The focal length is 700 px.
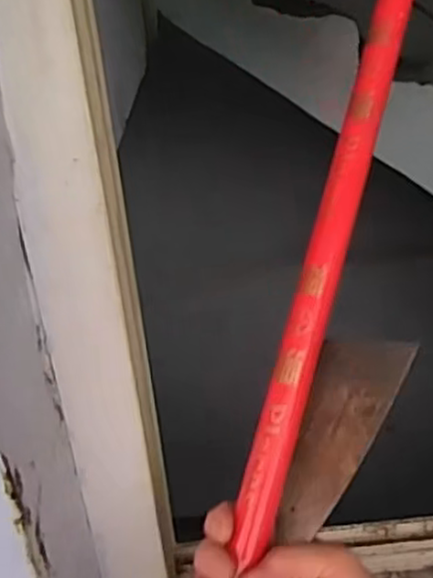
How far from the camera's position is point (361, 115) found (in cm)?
43.6

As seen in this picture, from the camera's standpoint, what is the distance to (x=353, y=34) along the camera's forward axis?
6.106 ft

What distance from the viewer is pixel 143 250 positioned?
2.292m

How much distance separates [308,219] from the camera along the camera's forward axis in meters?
2.129

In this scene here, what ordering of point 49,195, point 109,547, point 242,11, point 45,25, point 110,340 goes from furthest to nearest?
point 242,11 → point 109,547 → point 110,340 → point 49,195 → point 45,25

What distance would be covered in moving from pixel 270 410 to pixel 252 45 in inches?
64.29

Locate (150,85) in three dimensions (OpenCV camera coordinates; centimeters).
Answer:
(-18.7, -57.7, 199.2)

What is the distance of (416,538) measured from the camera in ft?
1.878

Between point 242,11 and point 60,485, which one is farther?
point 242,11

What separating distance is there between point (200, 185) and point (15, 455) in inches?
73.61

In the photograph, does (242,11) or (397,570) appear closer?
(397,570)

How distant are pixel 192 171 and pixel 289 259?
1.352ft

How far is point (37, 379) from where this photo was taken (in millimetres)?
393

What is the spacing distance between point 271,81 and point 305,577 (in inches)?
66.96

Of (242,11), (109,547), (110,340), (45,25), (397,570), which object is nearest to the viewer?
(45,25)

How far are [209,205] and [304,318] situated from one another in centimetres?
183.9

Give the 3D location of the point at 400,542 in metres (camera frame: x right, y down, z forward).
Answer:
(0.149, 0.205, 0.556)

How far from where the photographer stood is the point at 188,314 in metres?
2.376

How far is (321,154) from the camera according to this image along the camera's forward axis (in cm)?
201.3

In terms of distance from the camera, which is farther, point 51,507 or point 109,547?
point 109,547

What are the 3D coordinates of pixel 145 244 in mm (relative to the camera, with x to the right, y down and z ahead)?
(-234, -146, 2280)

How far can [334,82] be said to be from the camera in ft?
6.320

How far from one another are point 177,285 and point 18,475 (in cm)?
198.3
